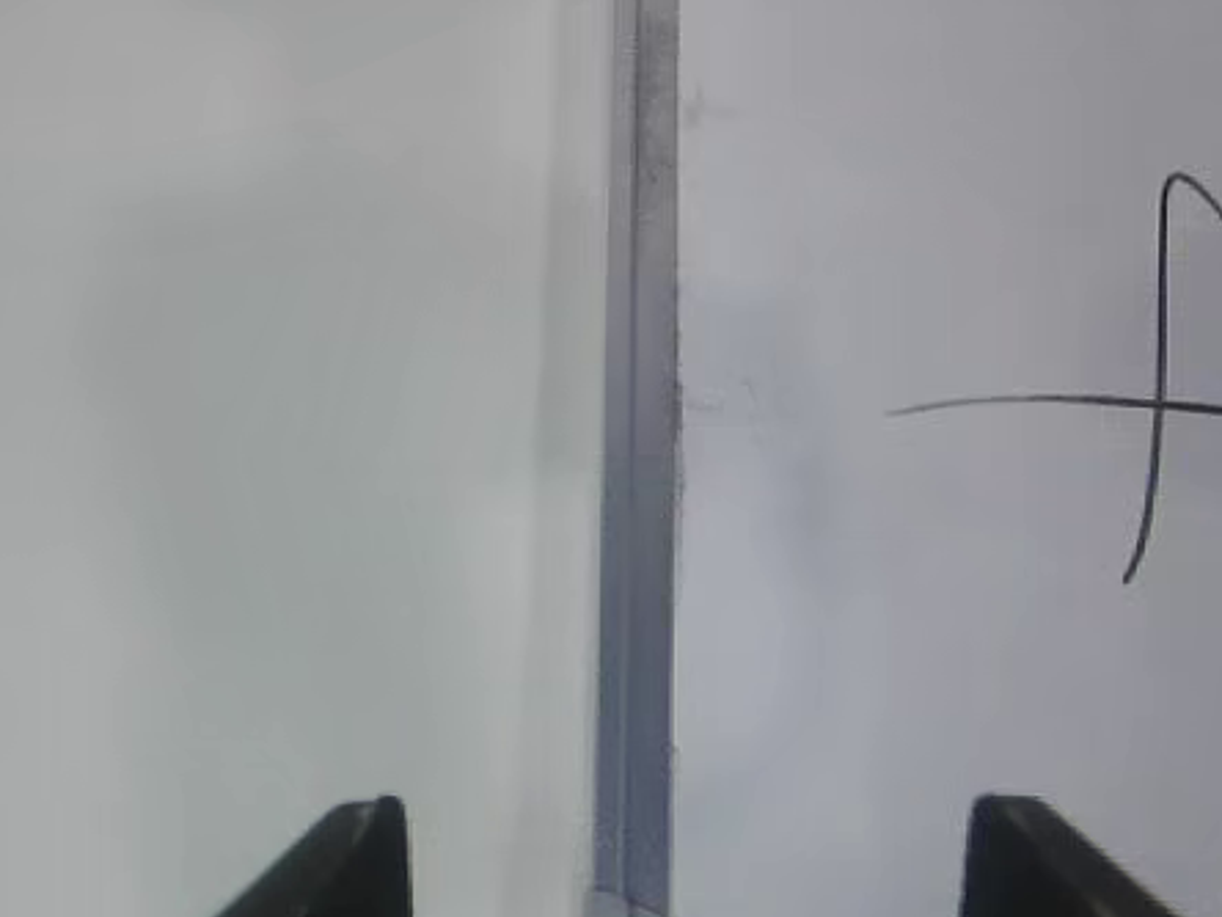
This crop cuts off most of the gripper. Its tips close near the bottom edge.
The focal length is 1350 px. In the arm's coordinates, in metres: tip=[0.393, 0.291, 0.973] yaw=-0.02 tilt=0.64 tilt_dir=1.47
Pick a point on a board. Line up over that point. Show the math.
Board: at (882, 667)
Where the gripper would land: (621, 903)
Gap right in the picture ≈ 0.058 m
Gap up in the picture ≈ 0.051 m
Picture right, in the arm's axes = (cos(yaw), sin(yaw)) = (cos(-0.02), sin(-0.02)) = (1.000, -0.020)
Picture up, in the arm's axes = (-sin(yaw), cos(yaw)) = (0.020, 1.000)
Move = gap right × picture right + gap up × picture up = 0.058 × (1.000, -0.020) + 0.051 × (0.020, 1.000) = (0.059, 0.050) m
Target = tip + move = (0.393, 0.291) + (0.059, 0.050) = (0.452, 0.341) m
Length of the move = √(0.059² + 0.050²) = 0.077 m
Lined up before moving (within 0.02 m)? 0.077 ≥ 0.02, so no
